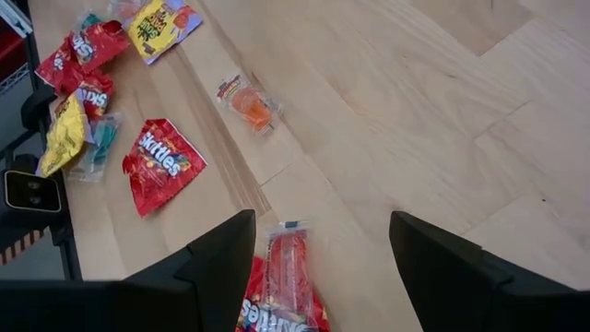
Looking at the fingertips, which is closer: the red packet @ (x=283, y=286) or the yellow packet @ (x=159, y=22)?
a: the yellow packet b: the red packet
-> b
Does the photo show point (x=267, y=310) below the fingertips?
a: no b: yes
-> b
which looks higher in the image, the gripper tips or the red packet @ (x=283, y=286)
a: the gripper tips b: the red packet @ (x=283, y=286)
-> a
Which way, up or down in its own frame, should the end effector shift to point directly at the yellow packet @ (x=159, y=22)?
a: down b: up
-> b
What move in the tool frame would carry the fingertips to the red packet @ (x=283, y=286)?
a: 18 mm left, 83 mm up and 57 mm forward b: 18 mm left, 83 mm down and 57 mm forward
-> b
